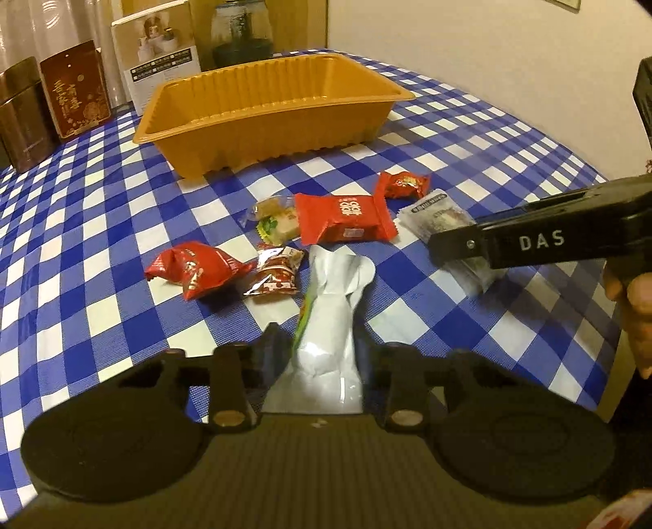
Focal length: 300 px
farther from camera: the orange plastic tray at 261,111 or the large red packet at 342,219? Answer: the orange plastic tray
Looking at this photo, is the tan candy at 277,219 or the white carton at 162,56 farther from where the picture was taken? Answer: the white carton
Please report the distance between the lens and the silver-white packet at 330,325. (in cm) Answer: about 14.3 centimetres
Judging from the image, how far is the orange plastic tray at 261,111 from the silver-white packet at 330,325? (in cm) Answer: about 18.7 centimetres
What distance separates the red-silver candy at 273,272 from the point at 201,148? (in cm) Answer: about 14.9 centimetres
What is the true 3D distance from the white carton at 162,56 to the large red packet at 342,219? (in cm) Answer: about 45.5 centimetres
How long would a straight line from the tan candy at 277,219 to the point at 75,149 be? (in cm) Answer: about 42.2 centimetres
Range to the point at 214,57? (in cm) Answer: about 50.0 centimetres
